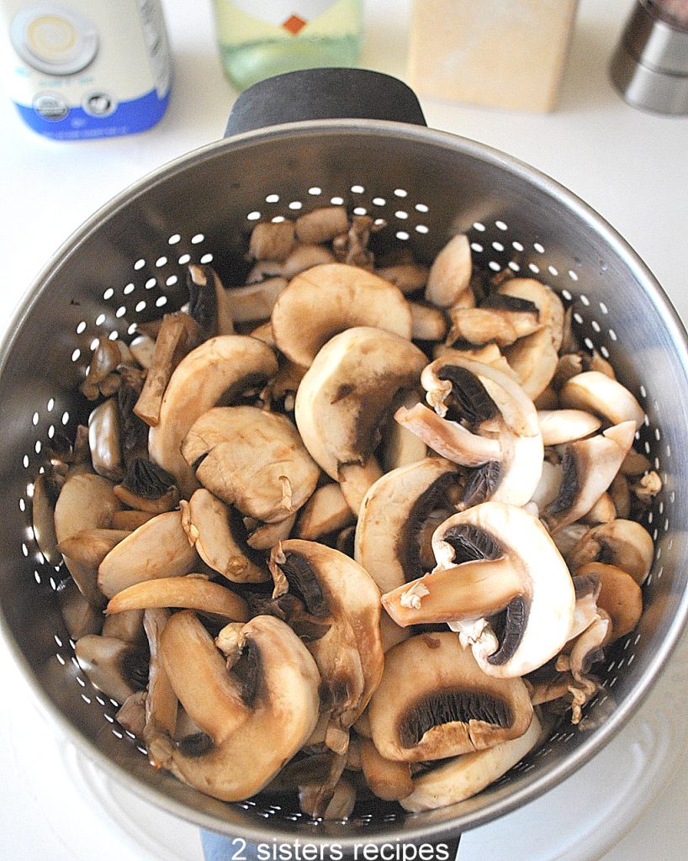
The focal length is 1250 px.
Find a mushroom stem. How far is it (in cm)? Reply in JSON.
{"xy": [455, 594], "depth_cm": 36.5}
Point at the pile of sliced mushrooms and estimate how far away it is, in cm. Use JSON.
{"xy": [348, 521], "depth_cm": 41.3}
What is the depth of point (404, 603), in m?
0.359
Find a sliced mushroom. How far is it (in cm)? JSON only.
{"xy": [343, 620], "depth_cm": 37.1}
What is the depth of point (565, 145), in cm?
54.3
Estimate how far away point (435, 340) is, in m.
0.441
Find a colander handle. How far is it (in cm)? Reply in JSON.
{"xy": [325, 99], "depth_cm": 41.3}
